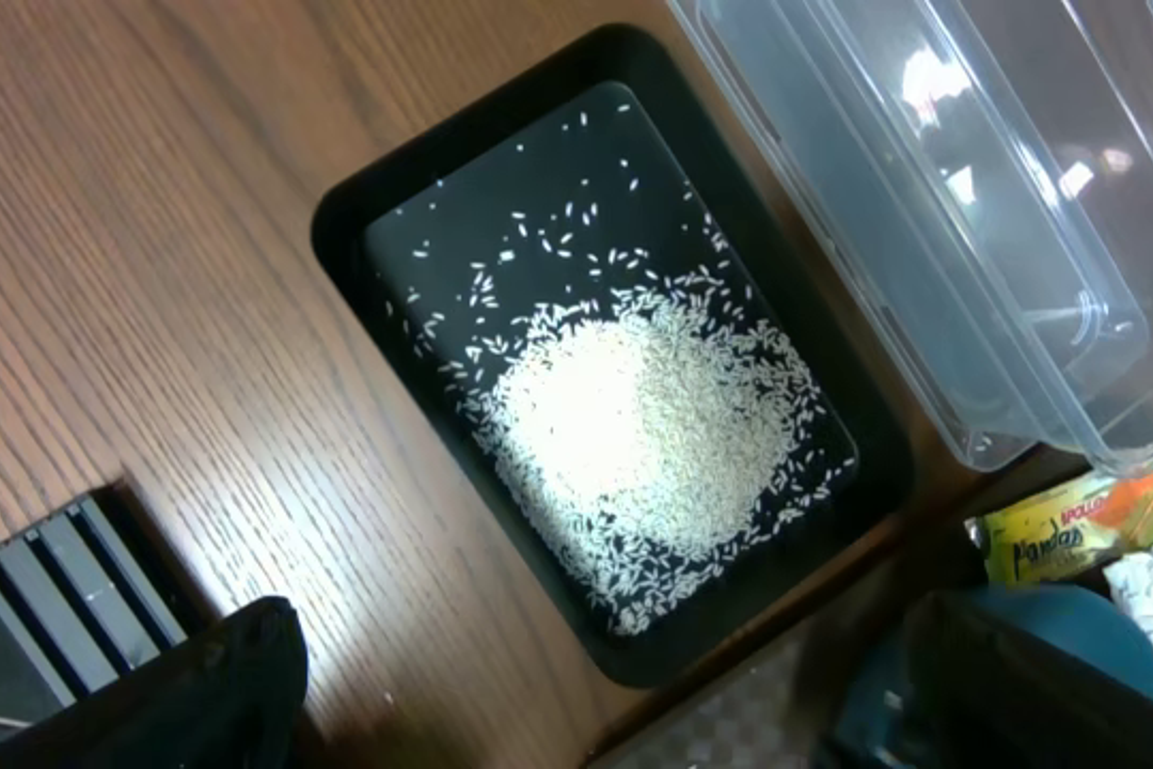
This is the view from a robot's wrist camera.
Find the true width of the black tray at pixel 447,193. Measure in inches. 7.9
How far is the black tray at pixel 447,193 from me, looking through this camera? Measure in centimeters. 34.1
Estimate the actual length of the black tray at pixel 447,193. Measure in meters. 0.291
